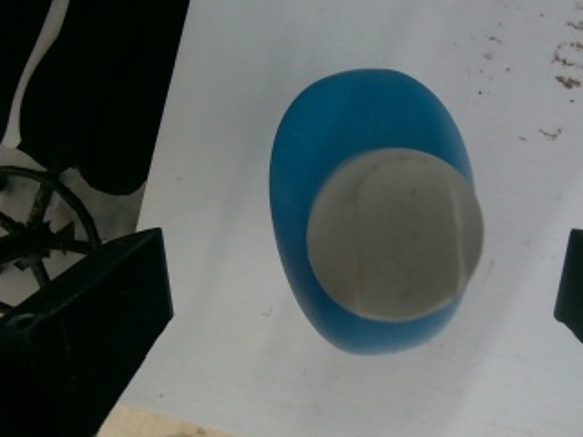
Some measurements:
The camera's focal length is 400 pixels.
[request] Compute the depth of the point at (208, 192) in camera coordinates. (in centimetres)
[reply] 26.3 centimetres
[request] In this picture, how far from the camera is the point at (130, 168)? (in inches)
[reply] 14.2 inches
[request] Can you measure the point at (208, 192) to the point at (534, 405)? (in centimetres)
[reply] 28.2 centimetres
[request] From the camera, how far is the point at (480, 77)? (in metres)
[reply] 0.237 metres
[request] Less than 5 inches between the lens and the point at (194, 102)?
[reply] no
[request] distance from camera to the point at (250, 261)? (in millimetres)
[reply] 271 millimetres
